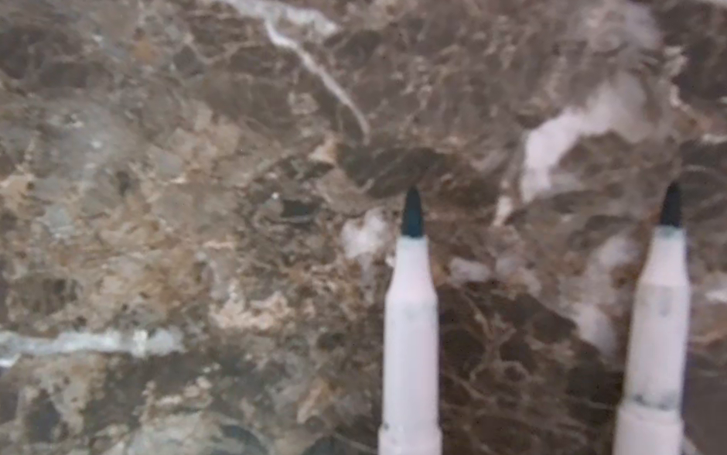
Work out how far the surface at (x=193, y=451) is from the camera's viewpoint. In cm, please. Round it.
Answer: Approximately 10 cm.
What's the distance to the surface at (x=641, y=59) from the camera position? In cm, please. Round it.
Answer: Approximately 9 cm.
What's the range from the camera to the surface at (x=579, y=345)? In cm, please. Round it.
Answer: It's 9 cm away.
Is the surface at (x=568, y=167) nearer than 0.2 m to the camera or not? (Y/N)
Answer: Y.
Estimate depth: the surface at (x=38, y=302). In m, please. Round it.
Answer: Estimated at 0.11 m.
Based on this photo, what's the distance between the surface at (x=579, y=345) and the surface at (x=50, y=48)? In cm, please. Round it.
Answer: Best guess: 11 cm.
